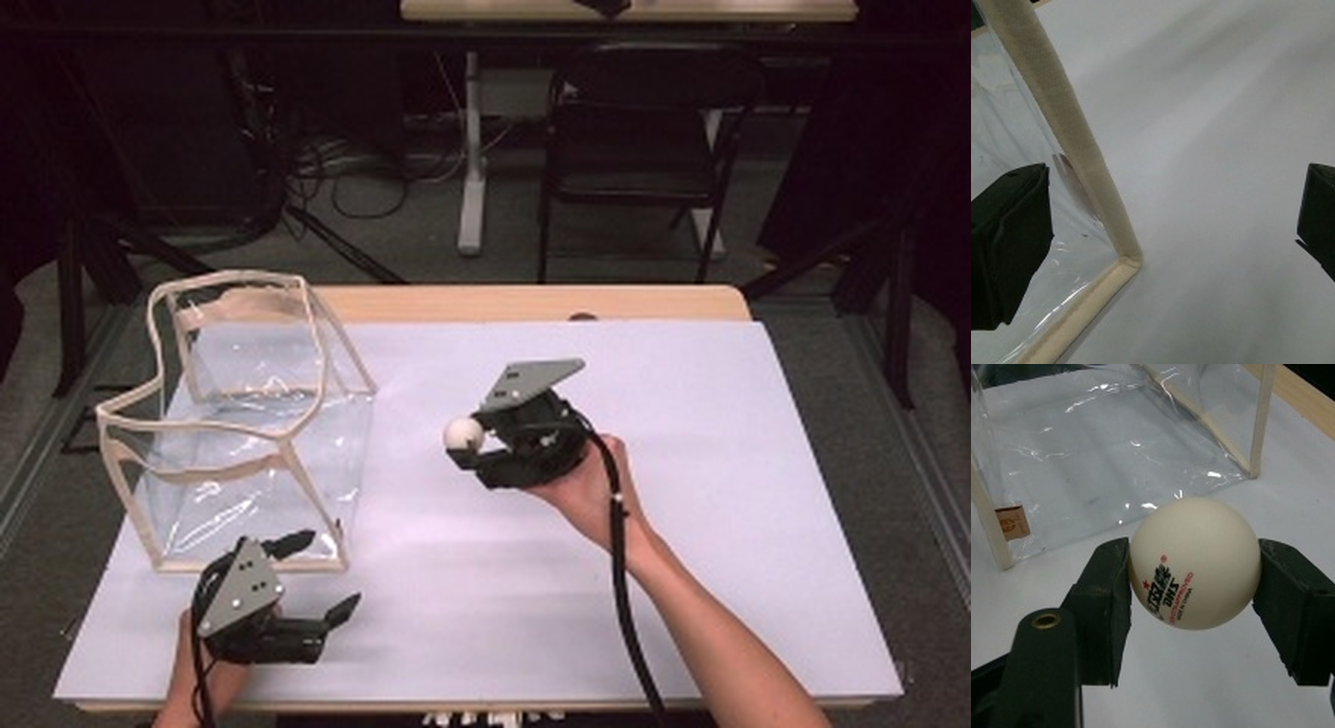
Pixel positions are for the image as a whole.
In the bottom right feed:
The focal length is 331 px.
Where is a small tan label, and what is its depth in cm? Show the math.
Position in the image: (1009, 522)
Opposite edges: (1001, 525), (1024, 518)
Apparent span = sqrt((1024 - 1001)**2 + (525 - 518)**2) = 24 px
Real span ~ 1.6 cm
Depth = focal length * real span / apparent span = 331 * 1.6 / 24 = 22.1 cm
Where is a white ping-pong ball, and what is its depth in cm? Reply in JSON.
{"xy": [1194, 563], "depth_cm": 7.1}
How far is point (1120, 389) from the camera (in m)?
0.413
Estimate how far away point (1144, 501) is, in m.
0.306
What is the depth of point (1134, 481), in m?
0.321
